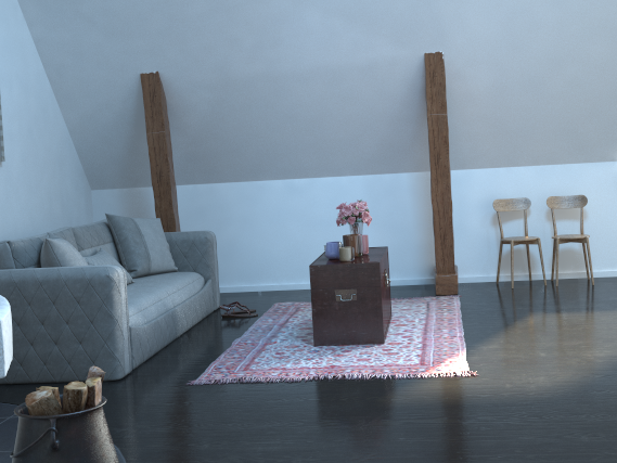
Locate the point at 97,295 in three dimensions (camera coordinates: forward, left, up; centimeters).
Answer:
(518, 113, -34)

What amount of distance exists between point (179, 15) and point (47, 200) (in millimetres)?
1782

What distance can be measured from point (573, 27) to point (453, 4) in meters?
0.90

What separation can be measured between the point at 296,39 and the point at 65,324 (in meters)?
3.03

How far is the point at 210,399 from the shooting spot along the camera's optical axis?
4.71 metres

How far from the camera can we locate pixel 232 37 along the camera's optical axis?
7.22m

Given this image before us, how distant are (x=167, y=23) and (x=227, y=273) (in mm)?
2304

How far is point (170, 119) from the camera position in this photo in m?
7.84

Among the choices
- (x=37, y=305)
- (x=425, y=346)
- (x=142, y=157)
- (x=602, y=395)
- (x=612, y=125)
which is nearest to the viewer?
(x=602, y=395)

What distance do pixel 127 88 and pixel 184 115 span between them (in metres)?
0.51

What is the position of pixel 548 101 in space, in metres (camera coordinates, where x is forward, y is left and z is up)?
(7.45, -1.87, 1.02)

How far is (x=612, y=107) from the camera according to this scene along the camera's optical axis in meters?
7.46

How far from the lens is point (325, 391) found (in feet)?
15.5

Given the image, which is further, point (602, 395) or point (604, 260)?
point (604, 260)

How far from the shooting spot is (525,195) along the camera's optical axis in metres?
7.97

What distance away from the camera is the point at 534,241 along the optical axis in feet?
25.2

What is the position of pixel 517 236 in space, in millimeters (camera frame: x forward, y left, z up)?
(7854, -1712, -43)

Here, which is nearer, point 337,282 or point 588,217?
point 337,282

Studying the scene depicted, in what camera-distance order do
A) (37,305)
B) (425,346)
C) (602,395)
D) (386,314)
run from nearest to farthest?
1. (602,395)
2. (37,305)
3. (425,346)
4. (386,314)

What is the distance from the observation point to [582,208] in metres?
7.78

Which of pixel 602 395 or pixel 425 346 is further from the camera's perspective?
pixel 425 346

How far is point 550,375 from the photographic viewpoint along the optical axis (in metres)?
4.76

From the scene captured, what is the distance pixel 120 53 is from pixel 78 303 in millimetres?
2821
